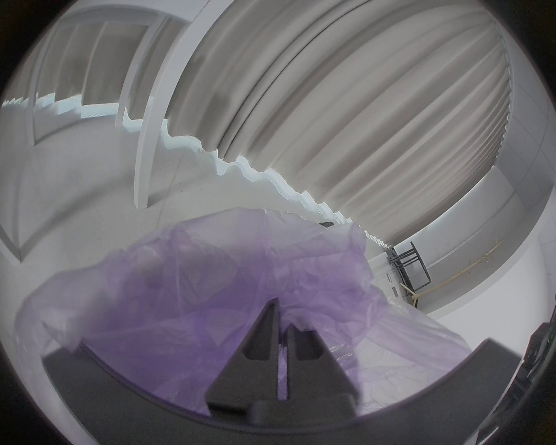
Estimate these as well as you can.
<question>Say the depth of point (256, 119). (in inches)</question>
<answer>About 18.1 in.</answer>
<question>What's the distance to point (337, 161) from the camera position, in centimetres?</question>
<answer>About 70.4 cm.</answer>
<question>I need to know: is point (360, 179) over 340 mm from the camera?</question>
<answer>Yes.</answer>
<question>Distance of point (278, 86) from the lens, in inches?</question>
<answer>About 14.5 in.</answer>
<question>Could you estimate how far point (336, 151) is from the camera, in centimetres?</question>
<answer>About 60.7 cm.</answer>
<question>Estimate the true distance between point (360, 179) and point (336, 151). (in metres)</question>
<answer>About 0.292 m.</answer>
